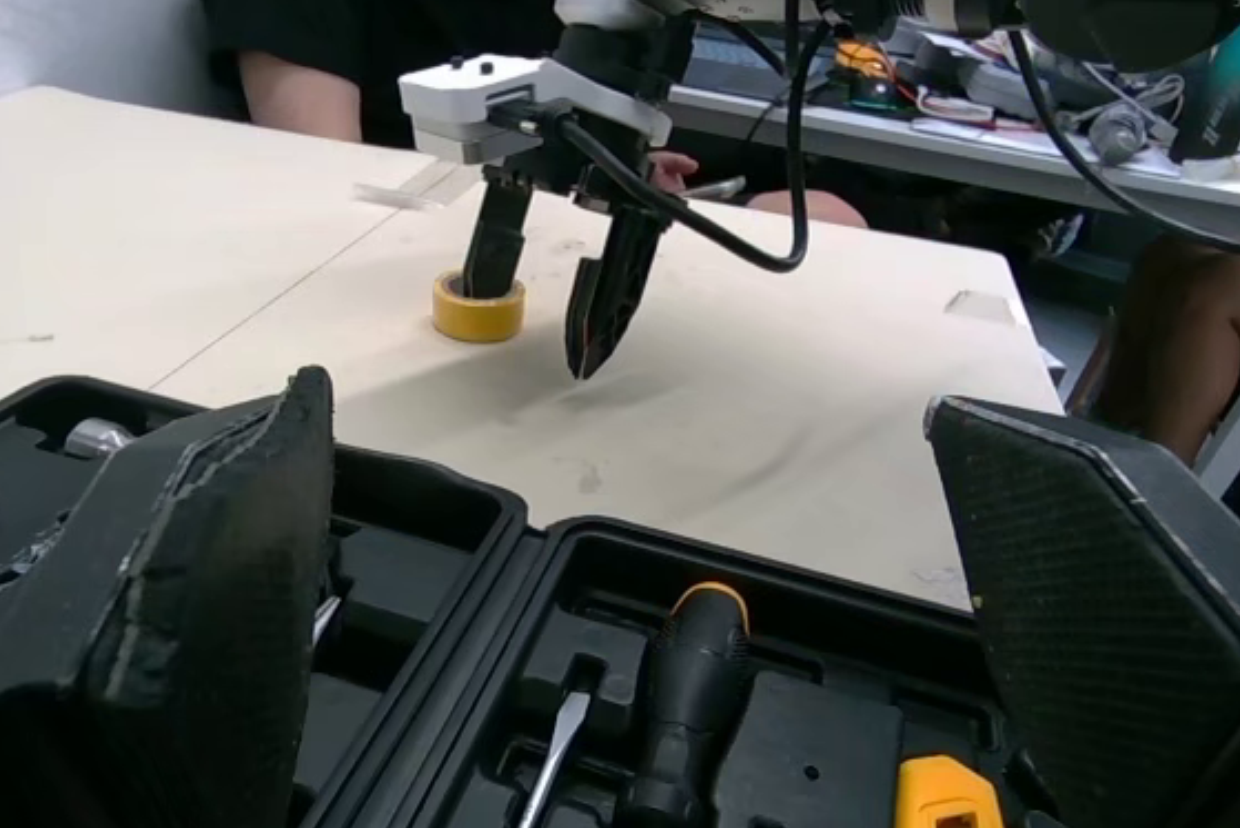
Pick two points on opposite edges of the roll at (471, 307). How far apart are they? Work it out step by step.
True span ≈ 4.8 cm
Endpoints: (433, 302), (523, 316)
Span in pixels = √((523 - 433)² + (316 - 302)²) = 91 px
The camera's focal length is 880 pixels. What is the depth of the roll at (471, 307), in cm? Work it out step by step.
Depth = focal length × true span / span in pixels = 880 × 4.8 / 91 = 46.4 cm
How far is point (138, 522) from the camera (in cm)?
6.2
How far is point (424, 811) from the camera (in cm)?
19.2
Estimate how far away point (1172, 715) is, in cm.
6.2
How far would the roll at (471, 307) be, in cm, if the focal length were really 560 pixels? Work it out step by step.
Depth = focal length × true span / span in pixels = 560 × 4.8 / 91 = 29.5 cm
